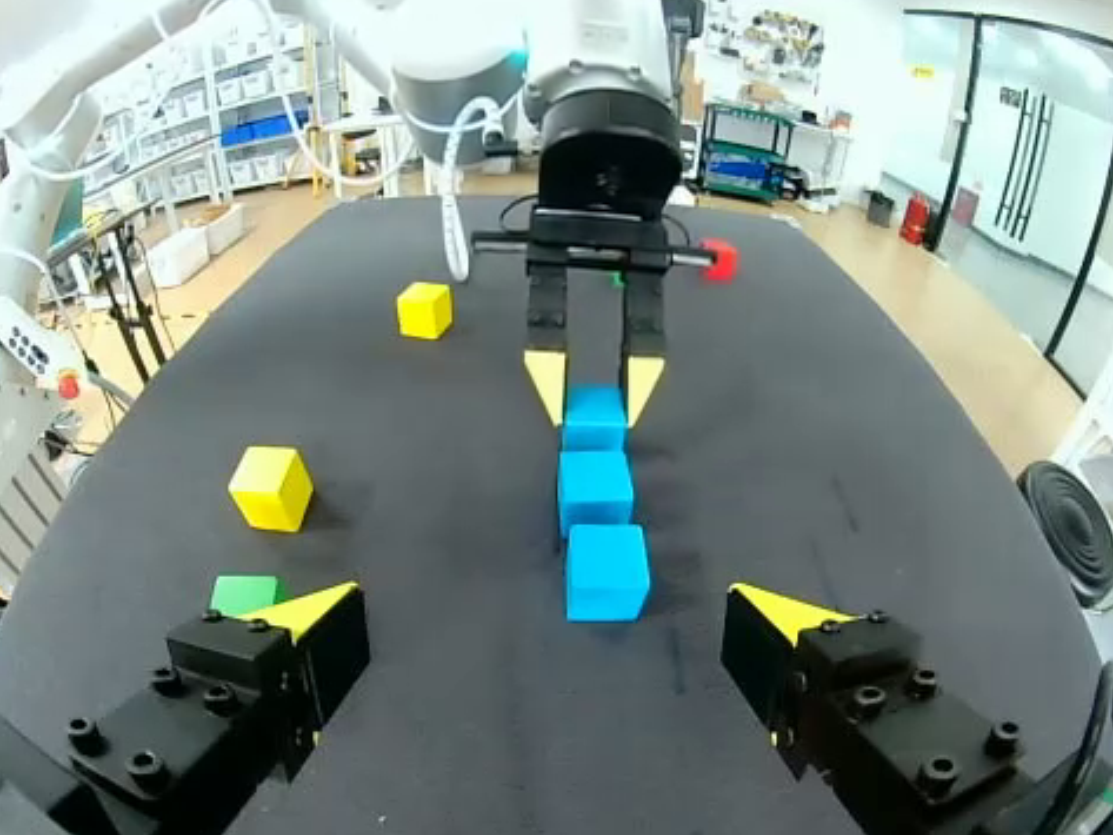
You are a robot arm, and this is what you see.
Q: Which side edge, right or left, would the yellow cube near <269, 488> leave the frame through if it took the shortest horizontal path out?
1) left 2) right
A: 1) left
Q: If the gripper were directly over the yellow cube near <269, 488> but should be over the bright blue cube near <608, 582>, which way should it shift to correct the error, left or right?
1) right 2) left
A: 1) right
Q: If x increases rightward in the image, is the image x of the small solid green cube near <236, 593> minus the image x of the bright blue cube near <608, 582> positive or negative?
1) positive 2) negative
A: 2) negative
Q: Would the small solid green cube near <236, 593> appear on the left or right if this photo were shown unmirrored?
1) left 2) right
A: 1) left
